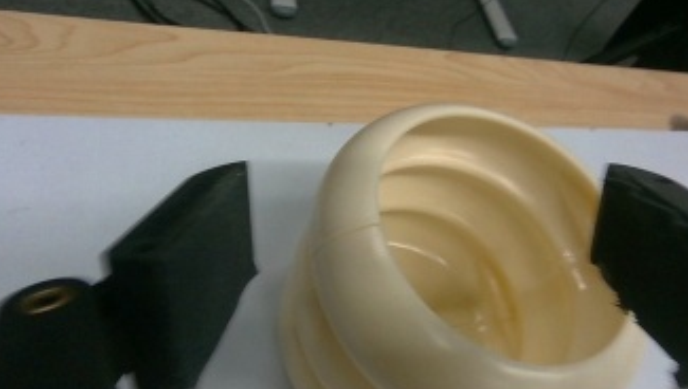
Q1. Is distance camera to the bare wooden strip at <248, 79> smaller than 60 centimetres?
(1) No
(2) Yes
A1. 2

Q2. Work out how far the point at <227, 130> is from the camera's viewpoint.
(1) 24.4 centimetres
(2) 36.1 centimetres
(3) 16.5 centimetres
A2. 1

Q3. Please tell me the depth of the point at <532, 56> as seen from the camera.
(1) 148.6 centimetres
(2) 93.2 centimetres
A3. 1

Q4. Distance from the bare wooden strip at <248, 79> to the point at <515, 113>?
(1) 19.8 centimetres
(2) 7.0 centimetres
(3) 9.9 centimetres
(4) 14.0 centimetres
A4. 1

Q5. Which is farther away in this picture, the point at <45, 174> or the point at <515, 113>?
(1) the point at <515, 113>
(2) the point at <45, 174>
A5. 1

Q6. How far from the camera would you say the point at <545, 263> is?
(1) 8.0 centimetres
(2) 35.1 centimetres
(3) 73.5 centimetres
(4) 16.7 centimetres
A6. 4

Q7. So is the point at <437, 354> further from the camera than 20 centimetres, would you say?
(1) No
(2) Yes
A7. 1

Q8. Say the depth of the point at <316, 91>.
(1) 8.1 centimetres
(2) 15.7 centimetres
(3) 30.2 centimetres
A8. 3

